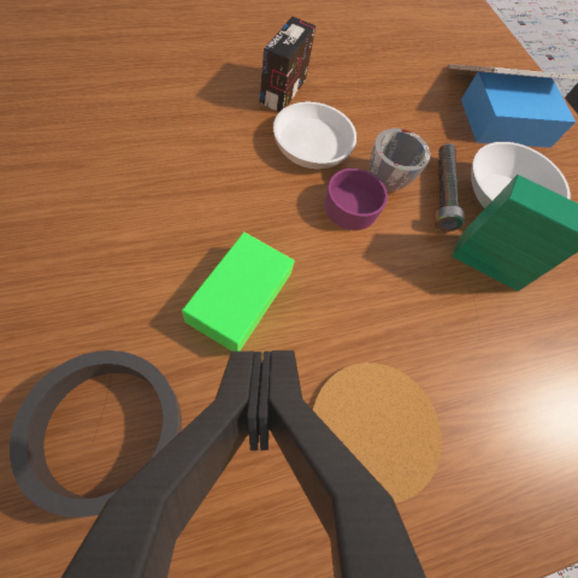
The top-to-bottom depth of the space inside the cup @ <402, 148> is 3.4 centimeters.
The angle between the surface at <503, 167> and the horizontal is 48°.
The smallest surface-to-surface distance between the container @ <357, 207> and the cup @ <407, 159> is 0.5 centimeters.
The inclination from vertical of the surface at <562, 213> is 90°.
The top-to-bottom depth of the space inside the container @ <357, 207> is 1.8 centimeters.
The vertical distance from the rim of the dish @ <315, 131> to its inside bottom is 1.3 centimeters.
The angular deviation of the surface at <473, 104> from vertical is 0°.
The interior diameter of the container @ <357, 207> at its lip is 4.8 centimeters.
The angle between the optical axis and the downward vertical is 27°.
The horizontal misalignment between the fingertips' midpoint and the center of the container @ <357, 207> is 20.7 centimeters.
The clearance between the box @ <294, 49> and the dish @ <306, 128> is 1.0 centimeters.
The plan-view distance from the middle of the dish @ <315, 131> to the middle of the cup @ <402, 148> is 8.1 centimeters.
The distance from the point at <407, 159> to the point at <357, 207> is 7.4 centimeters.
